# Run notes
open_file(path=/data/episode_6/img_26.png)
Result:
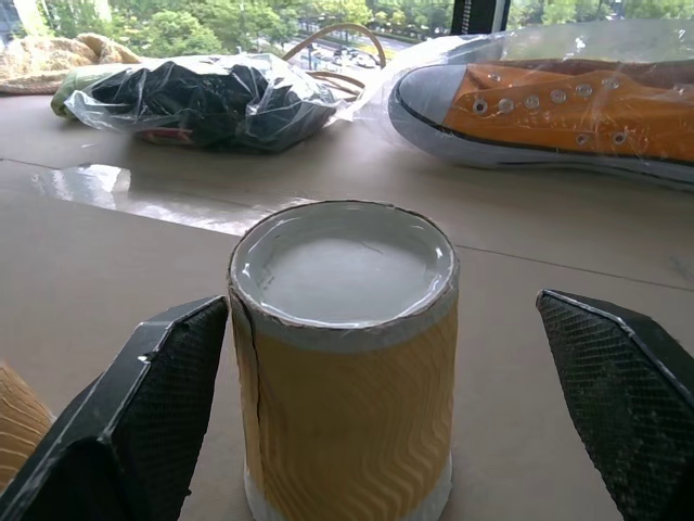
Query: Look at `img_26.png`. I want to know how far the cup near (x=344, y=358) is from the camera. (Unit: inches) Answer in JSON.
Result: {"answer_in": 3.5}
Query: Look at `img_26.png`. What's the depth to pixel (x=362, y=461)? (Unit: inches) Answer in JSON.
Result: {"answer_in": 3.6}
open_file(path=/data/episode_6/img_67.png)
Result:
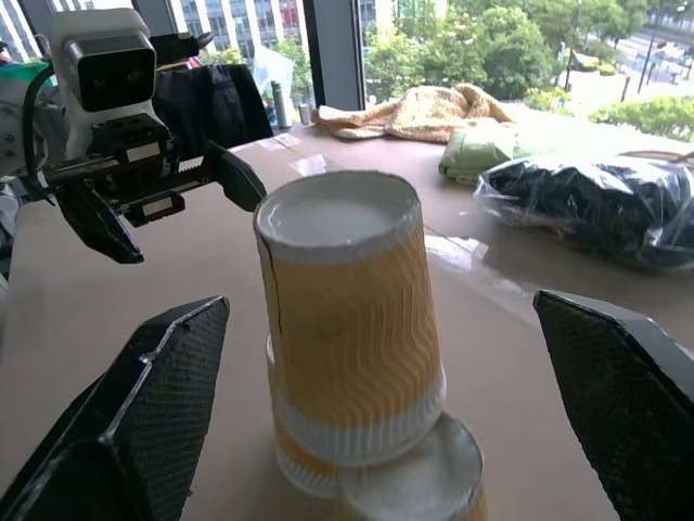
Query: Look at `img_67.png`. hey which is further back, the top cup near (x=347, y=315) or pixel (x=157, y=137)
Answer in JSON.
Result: {"answer": "pixel (x=157, y=137)"}
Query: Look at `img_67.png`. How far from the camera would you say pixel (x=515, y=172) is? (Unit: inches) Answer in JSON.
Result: {"answer_in": 15.7}
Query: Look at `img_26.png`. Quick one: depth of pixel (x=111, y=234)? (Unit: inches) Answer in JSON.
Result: {"answer_in": 10.2}
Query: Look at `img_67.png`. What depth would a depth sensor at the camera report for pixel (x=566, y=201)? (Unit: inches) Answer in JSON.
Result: {"answer_in": 14.1}
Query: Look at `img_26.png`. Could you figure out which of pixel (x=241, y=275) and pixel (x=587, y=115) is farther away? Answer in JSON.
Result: {"answer": "pixel (x=587, y=115)"}
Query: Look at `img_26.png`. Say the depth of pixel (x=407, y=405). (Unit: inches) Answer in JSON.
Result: {"answer_in": 3.8}
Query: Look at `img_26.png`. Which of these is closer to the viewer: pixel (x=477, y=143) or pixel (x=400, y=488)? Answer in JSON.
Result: {"answer": "pixel (x=400, y=488)"}
